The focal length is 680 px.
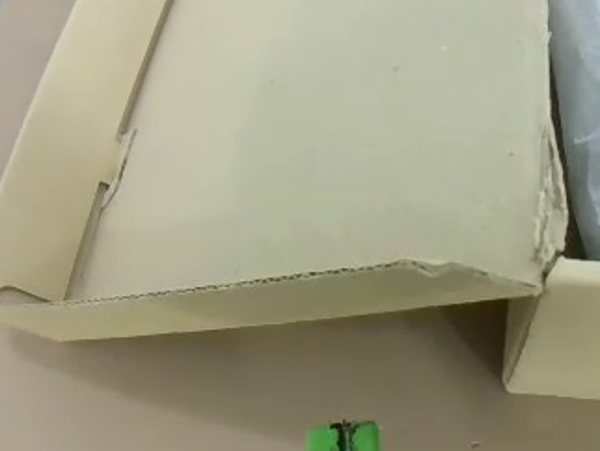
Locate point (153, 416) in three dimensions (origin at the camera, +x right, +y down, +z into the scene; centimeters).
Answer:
(-5.7, 7.3, 25.1)

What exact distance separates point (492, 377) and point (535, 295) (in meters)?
0.111

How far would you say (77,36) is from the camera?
29.6cm

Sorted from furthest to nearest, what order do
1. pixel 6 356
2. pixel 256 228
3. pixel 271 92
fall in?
pixel 6 356 → pixel 271 92 → pixel 256 228

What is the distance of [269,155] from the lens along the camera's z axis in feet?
0.677

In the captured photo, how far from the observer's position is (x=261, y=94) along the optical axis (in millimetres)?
227

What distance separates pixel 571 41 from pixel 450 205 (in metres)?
0.090

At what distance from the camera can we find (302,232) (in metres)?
0.178

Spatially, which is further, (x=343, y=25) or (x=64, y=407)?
(x=64, y=407)

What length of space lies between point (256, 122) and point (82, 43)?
12.6 cm

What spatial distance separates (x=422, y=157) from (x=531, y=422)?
0.390 ft

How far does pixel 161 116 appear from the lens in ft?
0.951

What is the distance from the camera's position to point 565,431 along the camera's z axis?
215mm

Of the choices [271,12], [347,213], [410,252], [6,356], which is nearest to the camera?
[410,252]

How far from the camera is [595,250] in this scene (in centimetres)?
16.9

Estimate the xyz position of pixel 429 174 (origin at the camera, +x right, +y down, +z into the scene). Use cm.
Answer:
(2.9, -1.2, 15.0)

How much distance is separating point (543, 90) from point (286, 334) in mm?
148

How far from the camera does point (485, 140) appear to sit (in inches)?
5.53

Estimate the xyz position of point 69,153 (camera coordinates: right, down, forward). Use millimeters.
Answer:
(-101, -32, 287)

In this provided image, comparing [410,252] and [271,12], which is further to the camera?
[271,12]

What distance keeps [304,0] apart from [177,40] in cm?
10.2

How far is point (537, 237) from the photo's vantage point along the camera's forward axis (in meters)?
0.123

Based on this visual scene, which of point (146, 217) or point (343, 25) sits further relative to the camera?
point (146, 217)
